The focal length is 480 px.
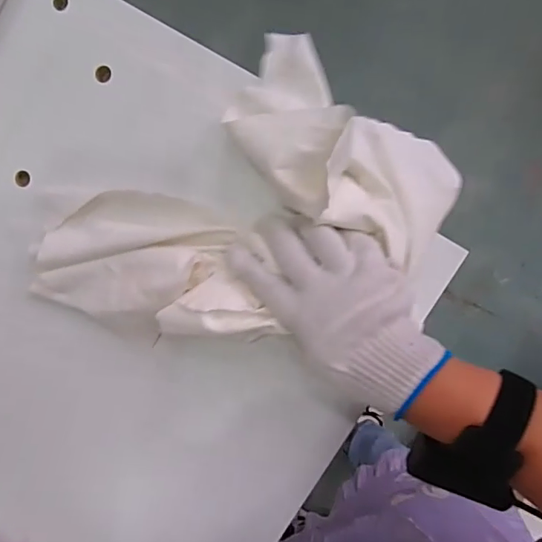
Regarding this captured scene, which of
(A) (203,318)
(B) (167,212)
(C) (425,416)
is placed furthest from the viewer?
(B) (167,212)

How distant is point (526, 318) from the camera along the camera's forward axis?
119.3 centimetres

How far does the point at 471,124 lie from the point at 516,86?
0.134m

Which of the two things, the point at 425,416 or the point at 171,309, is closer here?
the point at 425,416

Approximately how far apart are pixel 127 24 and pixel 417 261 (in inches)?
12.56

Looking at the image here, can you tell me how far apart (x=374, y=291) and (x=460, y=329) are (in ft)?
3.218

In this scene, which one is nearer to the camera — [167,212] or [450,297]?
[167,212]

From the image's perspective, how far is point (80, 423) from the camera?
43.3 centimetres

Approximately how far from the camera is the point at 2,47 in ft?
1.470

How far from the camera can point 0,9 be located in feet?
1.455

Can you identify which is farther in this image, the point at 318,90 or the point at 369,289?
the point at 318,90

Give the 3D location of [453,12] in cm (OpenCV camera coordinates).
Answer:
(49.8, -70.5, 130.5)

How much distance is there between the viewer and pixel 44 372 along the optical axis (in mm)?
441

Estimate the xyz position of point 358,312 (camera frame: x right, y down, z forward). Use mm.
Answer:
(59, 28, 324)

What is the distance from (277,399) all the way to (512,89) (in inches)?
46.32

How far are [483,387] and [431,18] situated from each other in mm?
1335

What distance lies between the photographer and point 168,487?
1.369 feet

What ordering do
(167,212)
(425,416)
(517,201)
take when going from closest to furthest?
1. (425,416)
2. (167,212)
3. (517,201)

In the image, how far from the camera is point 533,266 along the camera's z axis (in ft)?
3.915

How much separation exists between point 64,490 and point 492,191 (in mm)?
1167

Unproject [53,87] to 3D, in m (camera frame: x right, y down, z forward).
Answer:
(-0.198, -0.167, 0.435)

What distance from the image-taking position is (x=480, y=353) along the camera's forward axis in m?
1.201

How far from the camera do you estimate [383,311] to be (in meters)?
0.324
